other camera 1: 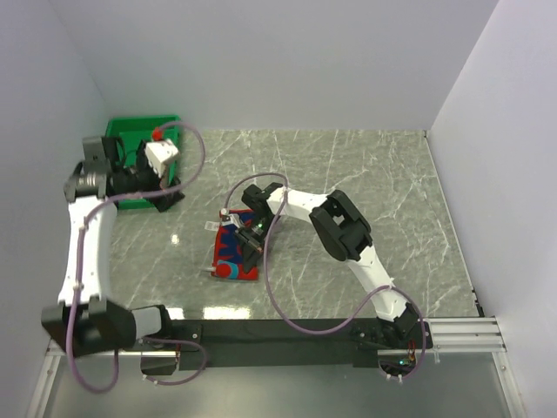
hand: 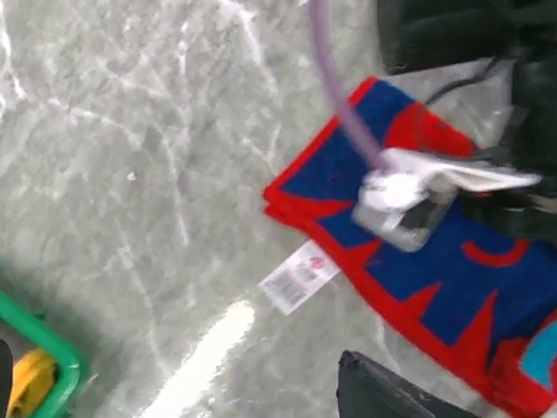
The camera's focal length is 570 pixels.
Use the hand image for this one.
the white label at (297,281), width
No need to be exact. 3 cm
